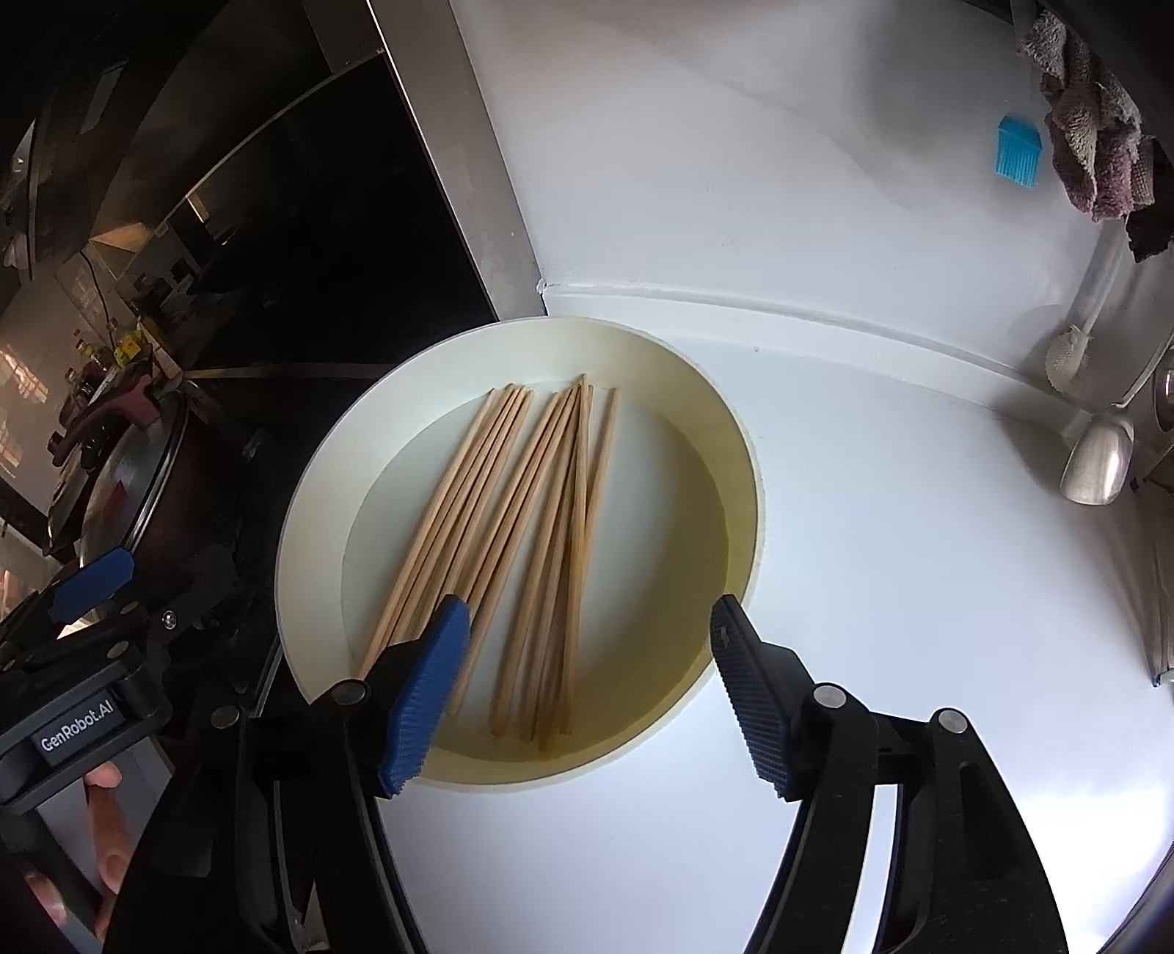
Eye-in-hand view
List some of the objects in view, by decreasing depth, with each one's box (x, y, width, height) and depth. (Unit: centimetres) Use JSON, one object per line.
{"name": "wooden chopstick", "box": [560, 388, 59, 345], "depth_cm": 27.7}
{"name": "wooden chopstick", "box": [358, 390, 140, 288], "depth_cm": 27.6}
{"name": "wooden chopstick", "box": [448, 391, 128, 323], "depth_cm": 27.3}
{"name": "wooden chopstick", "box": [414, 387, 119, 243], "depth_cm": 26.8}
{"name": "wooden chopstick", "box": [558, 387, 31, 345], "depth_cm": 26.1}
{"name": "cream round pan", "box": [276, 318, 487, 467], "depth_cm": 25.5}
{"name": "wooden chopstick", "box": [388, 385, 130, 259], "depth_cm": 24.5}
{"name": "wooden chopstick", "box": [489, 433, 83, 303], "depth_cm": 21.9}
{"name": "blue silicone brush", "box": [379, 596, 91, 199], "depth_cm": 7.6}

